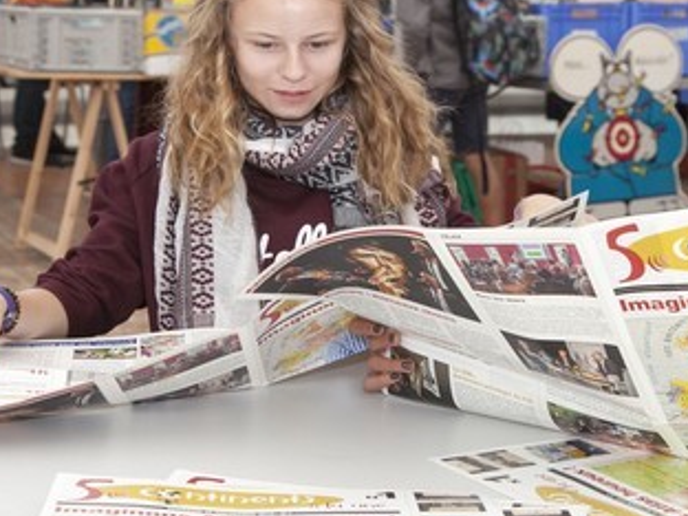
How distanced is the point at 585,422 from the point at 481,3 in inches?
157

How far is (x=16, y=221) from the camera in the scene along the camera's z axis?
19.0ft

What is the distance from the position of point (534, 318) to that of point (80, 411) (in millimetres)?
415

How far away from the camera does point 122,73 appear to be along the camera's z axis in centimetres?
473

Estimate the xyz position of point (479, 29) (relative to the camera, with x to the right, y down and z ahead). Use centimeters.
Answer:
(48, -81, 500)

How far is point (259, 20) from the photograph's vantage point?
1.64 meters

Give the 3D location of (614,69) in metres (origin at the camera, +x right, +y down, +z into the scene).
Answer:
(0.85, -0.59, 4.42)

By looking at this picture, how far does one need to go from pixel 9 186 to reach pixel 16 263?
192cm

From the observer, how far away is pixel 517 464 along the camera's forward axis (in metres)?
1.11

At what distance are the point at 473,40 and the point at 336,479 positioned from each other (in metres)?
4.08

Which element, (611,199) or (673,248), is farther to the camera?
(611,199)

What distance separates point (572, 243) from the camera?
1.04 meters

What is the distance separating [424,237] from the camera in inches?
44.1

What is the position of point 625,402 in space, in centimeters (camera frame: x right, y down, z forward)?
(22, 11, 111)

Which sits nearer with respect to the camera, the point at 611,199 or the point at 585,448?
the point at 585,448

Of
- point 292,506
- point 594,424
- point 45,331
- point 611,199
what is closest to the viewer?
point 292,506

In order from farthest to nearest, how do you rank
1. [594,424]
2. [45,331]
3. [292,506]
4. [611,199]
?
[611,199] > [45,331] > [594,424] > [292,506]

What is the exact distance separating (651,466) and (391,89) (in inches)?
29.3

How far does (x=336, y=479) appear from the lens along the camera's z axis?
1.07 m

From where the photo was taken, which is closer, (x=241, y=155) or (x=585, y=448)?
(x=585, y=448)

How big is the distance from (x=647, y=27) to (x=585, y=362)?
11.8ft

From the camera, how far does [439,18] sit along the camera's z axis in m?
5.07

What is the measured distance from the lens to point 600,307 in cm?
105
